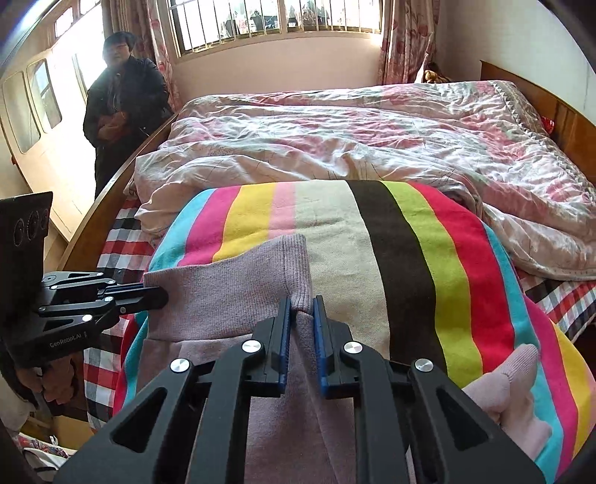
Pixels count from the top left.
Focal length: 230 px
Q: So how far away from us is the surface at 462,115 in this picture? No need to be exact. Reply in plain English.
A: The surface at 462,115 is at a depth of 0.78m.
Q: I'd like to know the distance between the surface at 462,115 and the surface at 344,167. No need to be exact. Reply in plain English.
A: A string stretched from the surface at 462,115 to the surface at 344,167 would measure 0.93m.
Q: Find the distance between the surface at 261,180 and the camera. No need to be exact. Reply in plain English.
A: The camera is separated from the surface at 261,180 by 0.45m.
Q: camera to the surface at 282,74 distance pls
No need to be exact. Reply in plain English.
A: Looking through the camera, the surface at 282,74 is about 1.33m away.
